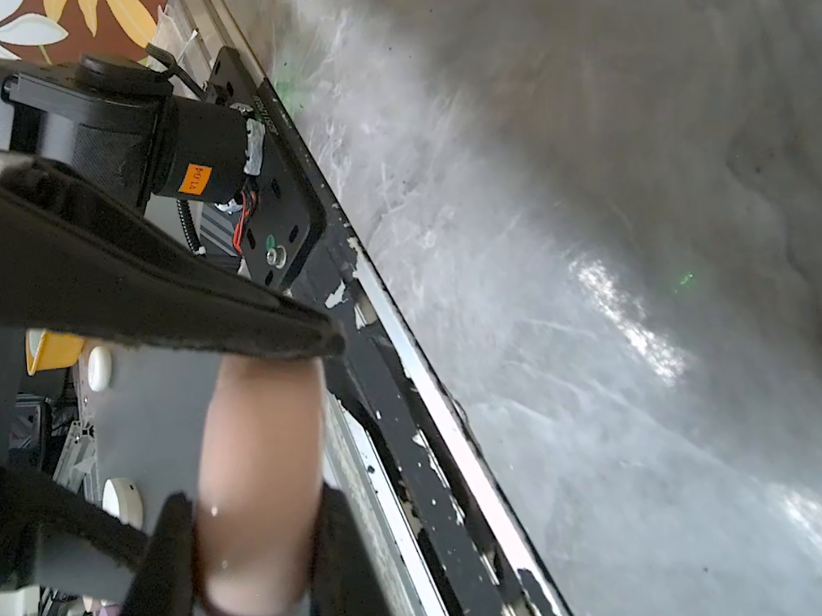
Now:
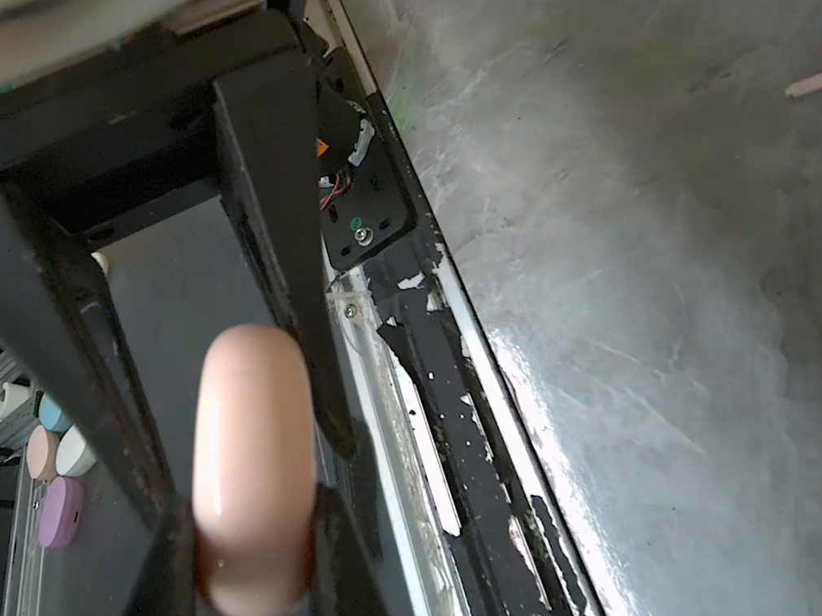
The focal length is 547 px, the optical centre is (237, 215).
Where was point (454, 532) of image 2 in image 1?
out of view
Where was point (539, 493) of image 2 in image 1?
[527, 565]
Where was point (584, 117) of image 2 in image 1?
[453, 16]
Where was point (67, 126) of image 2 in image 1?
moved
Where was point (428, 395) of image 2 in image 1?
[380, 441]
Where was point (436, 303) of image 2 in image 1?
[364, 316]
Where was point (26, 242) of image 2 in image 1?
moved
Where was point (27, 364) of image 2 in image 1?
moved
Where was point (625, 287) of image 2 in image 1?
[553, 228]
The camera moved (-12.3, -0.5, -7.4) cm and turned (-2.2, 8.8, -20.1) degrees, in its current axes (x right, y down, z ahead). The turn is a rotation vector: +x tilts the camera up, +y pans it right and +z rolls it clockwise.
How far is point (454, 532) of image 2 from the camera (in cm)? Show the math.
In image 1: out of view, so can't triangulate
Depth by eye ≈ 29.2 cm
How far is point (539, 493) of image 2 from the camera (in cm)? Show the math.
In image 1: (527, 565)
Lens distortion: small, but non-square pixels can throw off triangulation
Depth by eye ≈ 27.1 cm
